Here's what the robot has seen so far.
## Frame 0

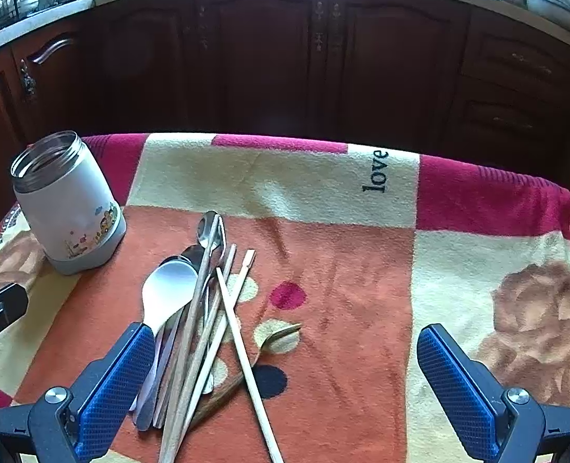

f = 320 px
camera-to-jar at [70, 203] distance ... 25.2 cm.
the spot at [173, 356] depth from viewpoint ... 23.9 cm.
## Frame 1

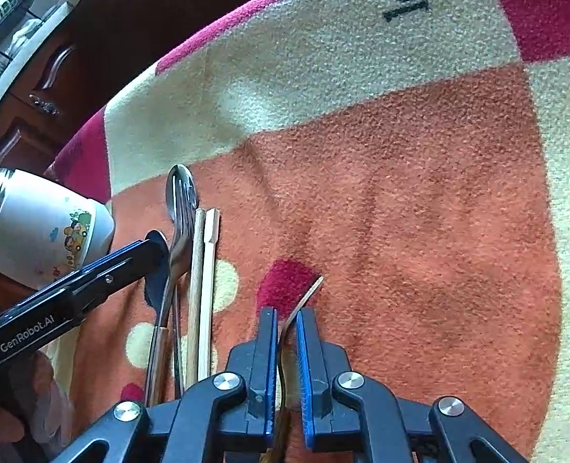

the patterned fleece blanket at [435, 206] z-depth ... 11.8 cm.
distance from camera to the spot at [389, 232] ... 12.6 cm.
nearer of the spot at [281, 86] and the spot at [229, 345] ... The spot at [229, 345].
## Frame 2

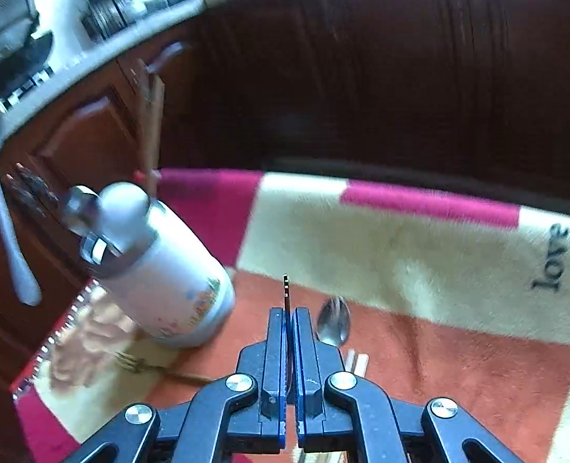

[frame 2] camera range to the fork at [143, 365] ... 29.2 cm.
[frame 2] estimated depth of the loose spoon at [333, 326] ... 25.4 cm.
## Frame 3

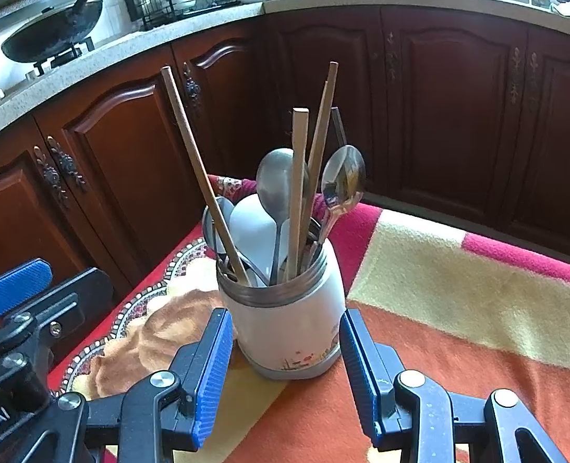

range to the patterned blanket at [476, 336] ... 25.9 cm.
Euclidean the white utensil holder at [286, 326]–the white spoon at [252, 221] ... 8.0 cm.
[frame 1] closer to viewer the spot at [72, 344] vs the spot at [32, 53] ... The spot at [72, 344].
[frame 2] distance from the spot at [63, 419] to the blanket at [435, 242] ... 43.5 cm.
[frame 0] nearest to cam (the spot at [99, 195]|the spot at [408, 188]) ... The spot at [99, 195].
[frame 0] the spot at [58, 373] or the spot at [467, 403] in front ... The spot at [467, 403].
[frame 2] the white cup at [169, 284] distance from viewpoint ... 24.6 cm.
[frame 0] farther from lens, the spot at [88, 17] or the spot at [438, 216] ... The spot at [88, 17].
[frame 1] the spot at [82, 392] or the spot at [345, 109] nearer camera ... The spot at [345, 109].
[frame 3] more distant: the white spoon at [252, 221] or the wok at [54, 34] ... The wok.
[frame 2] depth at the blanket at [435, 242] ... 24.0 cm.
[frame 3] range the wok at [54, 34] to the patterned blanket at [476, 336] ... 103.2 cm.
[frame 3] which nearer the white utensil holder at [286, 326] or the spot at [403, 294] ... The white utensil holder at [286, 326].
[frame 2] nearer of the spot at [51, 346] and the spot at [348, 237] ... The spot at [348, 237].
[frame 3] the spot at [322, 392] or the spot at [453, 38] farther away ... The spot at [453, 38].
